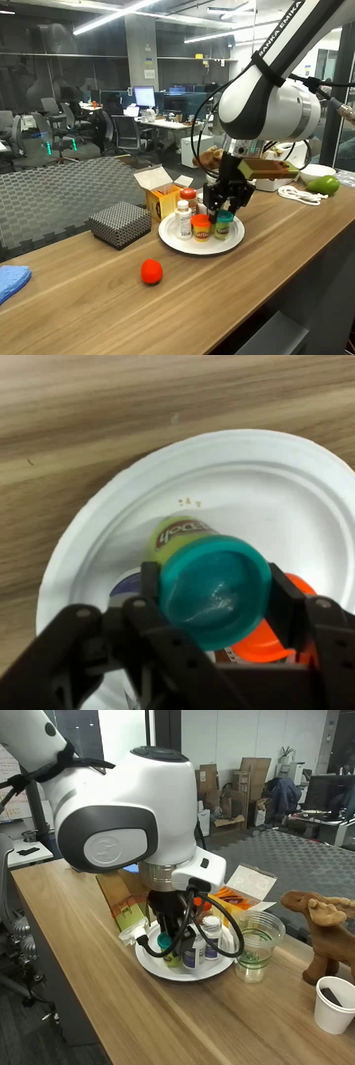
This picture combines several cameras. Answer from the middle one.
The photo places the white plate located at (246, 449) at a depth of eighteen centimetres.
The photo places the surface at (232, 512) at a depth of twenty-two centimetres.
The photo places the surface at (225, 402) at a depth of nineteen centimetres.
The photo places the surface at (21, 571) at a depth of nineteen centimetres.
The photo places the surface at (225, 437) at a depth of eighteen centimetres.
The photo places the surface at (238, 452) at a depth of eighteen centimetres.
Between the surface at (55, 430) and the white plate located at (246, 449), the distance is nine centimetres.
